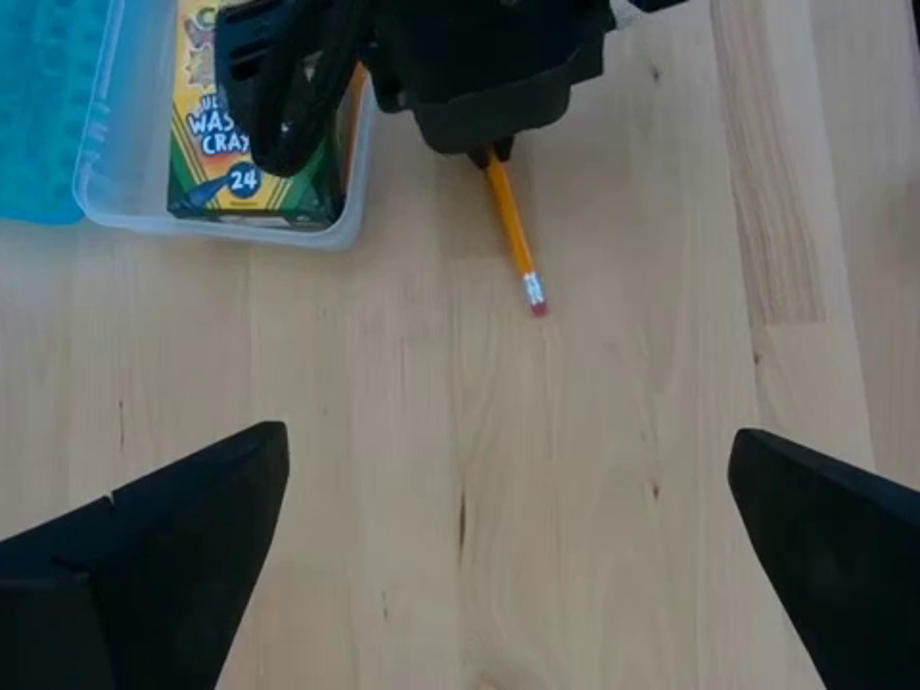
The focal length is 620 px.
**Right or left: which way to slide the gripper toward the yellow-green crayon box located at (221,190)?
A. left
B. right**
A.

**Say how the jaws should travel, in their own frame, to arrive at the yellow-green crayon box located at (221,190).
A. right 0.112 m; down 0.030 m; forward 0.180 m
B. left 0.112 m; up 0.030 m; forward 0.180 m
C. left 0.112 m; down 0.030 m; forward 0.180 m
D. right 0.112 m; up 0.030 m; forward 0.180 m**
B.

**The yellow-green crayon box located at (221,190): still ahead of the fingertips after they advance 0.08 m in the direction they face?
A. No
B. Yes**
B.

